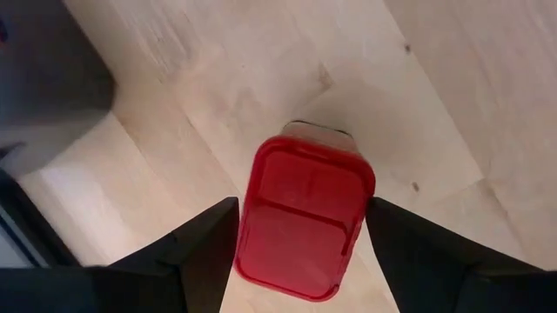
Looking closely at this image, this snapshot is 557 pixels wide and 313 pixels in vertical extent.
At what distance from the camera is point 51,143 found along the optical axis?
18.5 centimetres

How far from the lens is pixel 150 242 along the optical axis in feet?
0.737

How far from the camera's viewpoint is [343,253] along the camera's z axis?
0.366 feet

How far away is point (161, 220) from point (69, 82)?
11.2cm

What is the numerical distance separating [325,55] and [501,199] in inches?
5.55

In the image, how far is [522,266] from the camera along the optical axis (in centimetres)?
5.6

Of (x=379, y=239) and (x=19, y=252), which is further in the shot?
(x=19, y=252)

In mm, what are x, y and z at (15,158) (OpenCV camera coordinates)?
(-166, 0, 174)

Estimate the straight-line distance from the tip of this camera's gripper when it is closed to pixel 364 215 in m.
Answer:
0.022

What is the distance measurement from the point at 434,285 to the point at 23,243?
0.284 meters

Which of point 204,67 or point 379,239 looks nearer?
point 379,239

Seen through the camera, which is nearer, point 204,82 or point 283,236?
point 283,236

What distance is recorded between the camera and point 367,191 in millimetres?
106

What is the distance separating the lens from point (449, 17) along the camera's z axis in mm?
157

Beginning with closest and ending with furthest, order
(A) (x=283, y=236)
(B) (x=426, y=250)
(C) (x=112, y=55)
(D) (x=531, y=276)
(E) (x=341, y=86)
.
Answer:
(D) (x=531, y=276)
(B) (x=426, y=250)
(A) (x=283, y=236)
(E) (x=341, y=86)
(C) (x=112, y=55)

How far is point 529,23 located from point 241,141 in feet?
0.583

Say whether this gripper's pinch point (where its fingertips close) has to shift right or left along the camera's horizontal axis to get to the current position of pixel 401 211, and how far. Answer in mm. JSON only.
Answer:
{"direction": "right", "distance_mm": 27}

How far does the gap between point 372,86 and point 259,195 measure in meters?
0.106

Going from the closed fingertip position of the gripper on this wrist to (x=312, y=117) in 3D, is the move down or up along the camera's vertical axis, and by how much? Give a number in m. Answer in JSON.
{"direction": "up", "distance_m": 0.046}

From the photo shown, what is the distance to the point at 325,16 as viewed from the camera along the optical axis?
16.8 cm

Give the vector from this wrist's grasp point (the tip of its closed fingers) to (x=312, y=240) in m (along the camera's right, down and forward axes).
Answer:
(0.003, 0.013, 0.002)

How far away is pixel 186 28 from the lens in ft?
0.602

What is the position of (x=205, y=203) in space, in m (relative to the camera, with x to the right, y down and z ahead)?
(-0.055, 0.033, 0.209)

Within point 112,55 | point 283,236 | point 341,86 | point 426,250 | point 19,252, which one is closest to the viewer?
point 426,250

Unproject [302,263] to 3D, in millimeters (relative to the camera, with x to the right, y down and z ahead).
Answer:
(9, 43, 114)

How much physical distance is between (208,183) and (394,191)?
0.421ft

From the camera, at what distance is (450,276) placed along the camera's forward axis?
61 mm
